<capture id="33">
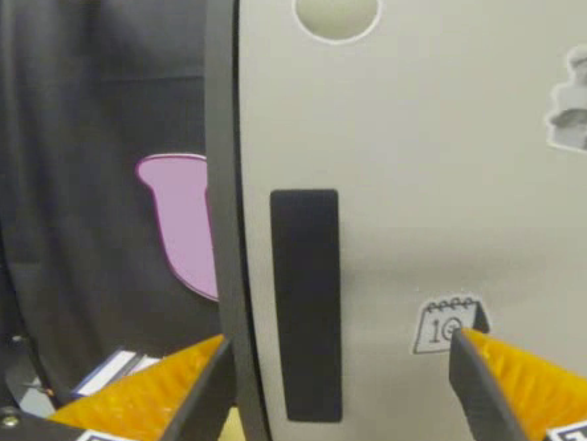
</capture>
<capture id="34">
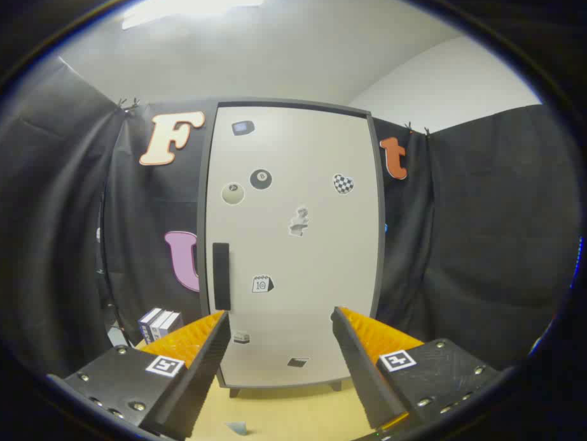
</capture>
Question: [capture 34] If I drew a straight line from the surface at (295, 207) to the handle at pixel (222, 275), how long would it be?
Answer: 7.5 inches

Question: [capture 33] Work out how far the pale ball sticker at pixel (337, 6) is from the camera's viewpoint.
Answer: 6.9 inches

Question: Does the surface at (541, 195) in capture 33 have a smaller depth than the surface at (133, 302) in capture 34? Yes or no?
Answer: Yes

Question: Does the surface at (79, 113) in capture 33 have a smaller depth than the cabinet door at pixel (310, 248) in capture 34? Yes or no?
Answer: No

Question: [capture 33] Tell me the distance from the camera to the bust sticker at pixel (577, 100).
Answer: 6.7 inches

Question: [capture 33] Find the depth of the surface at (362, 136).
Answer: 7.4 inches

